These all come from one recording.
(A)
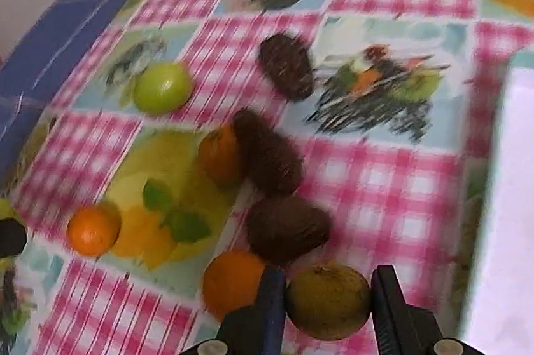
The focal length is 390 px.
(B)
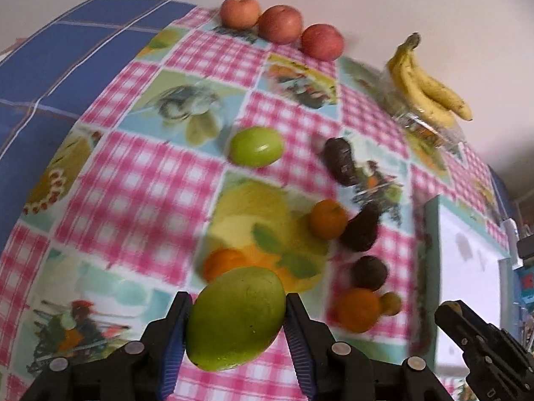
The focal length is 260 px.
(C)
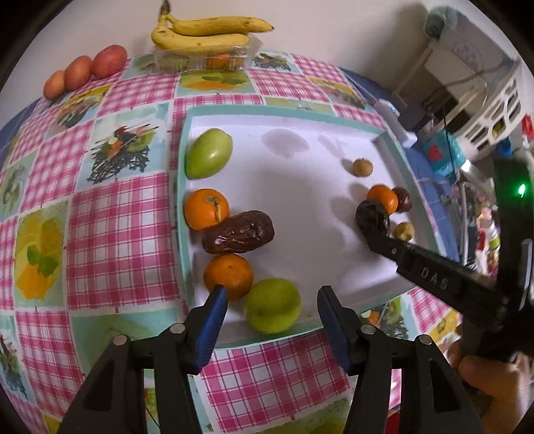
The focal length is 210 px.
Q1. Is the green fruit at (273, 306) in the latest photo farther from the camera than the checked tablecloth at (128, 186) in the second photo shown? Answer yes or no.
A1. No

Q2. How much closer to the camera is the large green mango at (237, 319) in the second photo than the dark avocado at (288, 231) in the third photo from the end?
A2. 9.8 centimeters

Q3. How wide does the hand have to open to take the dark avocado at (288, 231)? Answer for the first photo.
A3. 4.1 centimeters

